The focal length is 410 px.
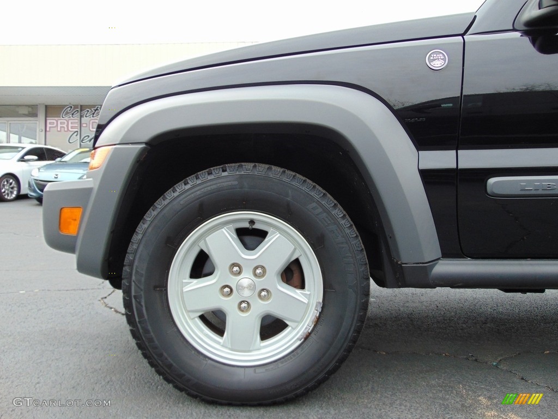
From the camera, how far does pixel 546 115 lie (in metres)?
1.51

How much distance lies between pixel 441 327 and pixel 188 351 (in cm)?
174

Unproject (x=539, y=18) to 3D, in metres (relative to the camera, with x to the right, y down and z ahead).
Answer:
(0.92, -0.67, 1.46)

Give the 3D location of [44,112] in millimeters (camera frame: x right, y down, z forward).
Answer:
(-10602, -4381, 18688)

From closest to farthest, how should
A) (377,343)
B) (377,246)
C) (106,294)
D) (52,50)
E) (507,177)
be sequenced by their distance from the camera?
(507,177)
(377,246)
(377,343)
(106,294)
(52,50)

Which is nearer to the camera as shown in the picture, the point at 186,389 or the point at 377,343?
the point at 186,389

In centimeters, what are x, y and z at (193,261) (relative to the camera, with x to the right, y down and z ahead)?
(-36, 22, 173)

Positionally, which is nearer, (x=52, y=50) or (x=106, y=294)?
(x=106, y=294)

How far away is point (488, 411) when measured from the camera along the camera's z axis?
169 centimetres

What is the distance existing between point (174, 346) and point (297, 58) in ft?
4.11

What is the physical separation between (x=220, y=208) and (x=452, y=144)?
3.06 ft

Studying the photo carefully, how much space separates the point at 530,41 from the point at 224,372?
5.66 feet

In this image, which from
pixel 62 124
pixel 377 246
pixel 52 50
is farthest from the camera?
pixel 62 124

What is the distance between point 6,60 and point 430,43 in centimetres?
1856

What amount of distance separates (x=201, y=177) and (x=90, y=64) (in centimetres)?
1631

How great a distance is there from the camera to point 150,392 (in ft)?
6.00

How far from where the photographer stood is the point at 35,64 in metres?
15.6

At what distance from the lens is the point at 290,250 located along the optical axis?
1683 mm

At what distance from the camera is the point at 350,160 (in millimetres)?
1688

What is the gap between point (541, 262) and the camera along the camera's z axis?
5.20 ft

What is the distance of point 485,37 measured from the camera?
156 centimetres

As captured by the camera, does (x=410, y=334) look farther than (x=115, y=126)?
Yes

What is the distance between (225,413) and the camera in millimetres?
1666
